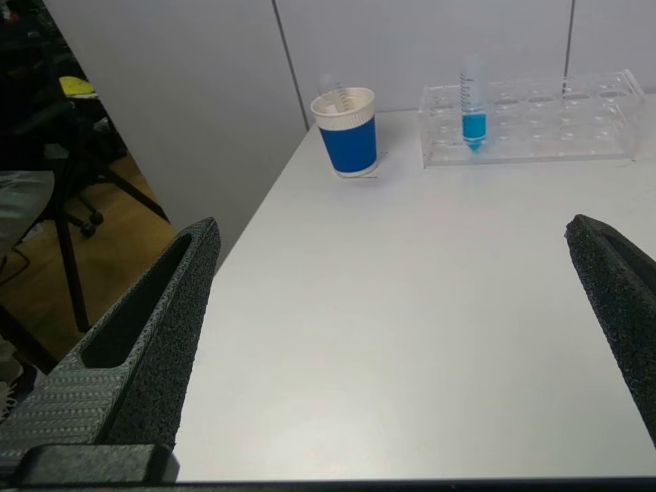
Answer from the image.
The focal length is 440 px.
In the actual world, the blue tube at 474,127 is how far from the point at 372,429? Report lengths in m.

0.370

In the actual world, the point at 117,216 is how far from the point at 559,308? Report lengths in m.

2.351

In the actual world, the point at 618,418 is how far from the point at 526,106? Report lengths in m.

0.422

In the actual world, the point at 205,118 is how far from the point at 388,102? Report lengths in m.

0.370

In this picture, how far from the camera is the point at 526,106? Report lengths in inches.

22.1

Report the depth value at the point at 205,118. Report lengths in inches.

34.1

